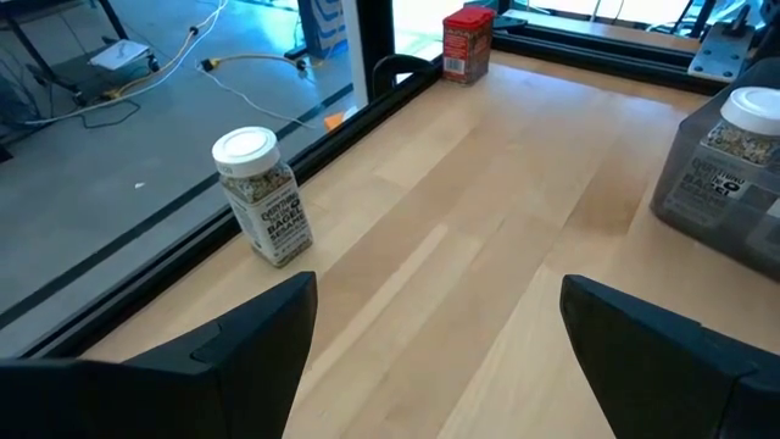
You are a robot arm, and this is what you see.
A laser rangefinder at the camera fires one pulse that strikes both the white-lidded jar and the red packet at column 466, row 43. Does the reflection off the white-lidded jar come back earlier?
yes

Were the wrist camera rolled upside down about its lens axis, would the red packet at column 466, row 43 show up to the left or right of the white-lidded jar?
left

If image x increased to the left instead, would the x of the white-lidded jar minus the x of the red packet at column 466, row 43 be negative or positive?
positive

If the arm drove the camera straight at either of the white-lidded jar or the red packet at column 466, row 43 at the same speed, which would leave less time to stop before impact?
the white-lidded jar

